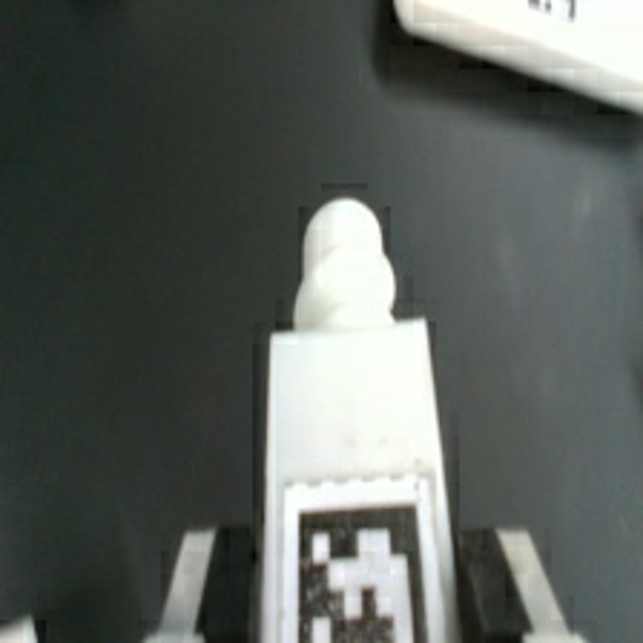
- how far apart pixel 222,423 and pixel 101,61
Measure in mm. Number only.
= 100
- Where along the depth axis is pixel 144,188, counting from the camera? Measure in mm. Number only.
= 185
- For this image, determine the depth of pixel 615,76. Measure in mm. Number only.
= 184
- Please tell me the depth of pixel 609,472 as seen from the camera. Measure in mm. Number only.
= 179
